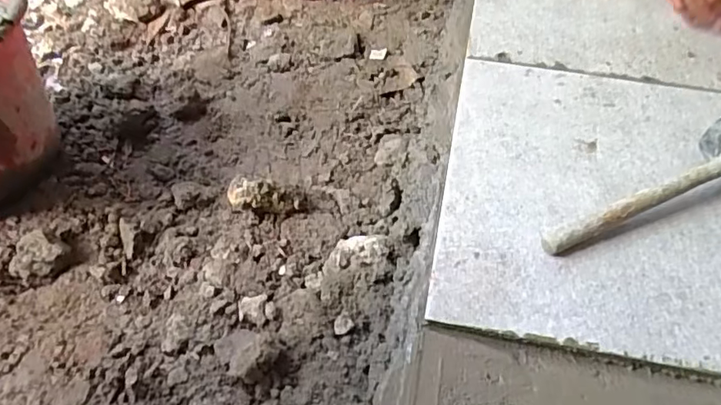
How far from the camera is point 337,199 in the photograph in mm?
678

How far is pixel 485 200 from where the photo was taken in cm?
58.7

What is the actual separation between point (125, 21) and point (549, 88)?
2.336 ft

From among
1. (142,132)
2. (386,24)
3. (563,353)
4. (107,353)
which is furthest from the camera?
(386,24)

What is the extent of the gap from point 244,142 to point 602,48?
0.536 m

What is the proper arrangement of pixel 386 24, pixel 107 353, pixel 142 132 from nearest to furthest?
pixel 107 353 < pixel 142 132 < pixel 386 24

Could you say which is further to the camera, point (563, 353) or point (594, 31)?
point (594, 31)

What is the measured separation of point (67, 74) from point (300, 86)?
363 millimetres

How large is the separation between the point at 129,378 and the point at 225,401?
0.329 feet

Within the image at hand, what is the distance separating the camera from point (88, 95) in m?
0.806

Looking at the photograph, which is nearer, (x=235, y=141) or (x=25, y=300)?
(x=25, y=300)

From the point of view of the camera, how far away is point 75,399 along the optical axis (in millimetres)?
543

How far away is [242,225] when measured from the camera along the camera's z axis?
2.183 feet

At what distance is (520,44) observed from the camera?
2.502ft

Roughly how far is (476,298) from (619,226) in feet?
0.594

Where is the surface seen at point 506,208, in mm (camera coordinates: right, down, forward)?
(160, 6, 581)

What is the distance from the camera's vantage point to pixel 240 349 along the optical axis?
553 millimetres

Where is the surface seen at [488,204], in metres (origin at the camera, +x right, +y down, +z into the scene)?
(0.141, 0.002, 0.584)

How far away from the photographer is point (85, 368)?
22.07 inches

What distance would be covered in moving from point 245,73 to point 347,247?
1.237ft

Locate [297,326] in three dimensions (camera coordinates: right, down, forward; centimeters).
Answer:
(-6.4, 12.6, 56.0)

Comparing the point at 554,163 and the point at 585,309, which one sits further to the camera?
the point at 554,163

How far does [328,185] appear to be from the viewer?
0.698 m
